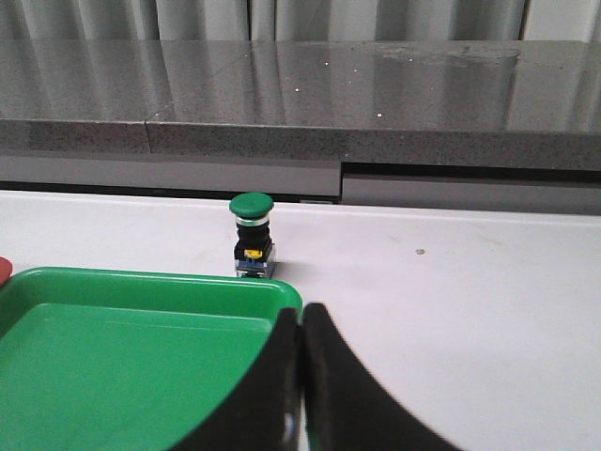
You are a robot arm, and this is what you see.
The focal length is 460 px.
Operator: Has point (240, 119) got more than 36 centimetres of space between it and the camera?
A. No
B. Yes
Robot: B
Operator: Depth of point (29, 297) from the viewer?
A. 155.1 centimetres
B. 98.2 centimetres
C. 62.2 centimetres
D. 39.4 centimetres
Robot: D
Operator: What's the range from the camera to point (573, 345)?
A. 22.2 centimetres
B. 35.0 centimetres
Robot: B
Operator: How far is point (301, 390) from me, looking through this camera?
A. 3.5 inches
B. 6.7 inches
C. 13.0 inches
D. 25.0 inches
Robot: A
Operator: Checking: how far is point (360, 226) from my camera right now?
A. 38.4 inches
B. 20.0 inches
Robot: B
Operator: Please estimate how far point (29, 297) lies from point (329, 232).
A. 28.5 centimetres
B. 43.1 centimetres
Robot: A
